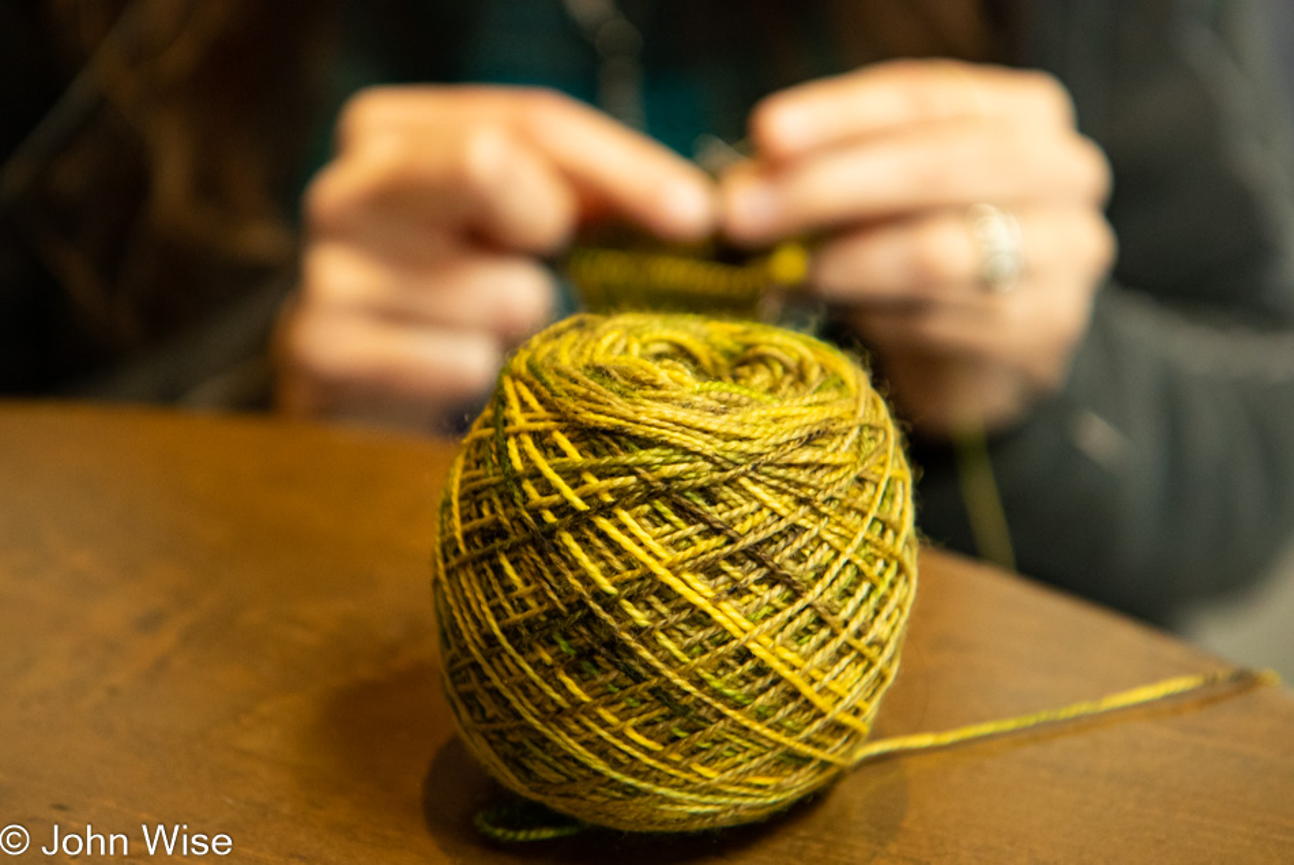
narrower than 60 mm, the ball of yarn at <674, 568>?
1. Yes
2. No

2. No

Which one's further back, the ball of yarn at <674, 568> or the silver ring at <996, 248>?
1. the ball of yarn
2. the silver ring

2. the silver ring

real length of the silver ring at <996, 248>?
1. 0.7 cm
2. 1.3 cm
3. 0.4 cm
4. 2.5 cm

4. 2.5 cm

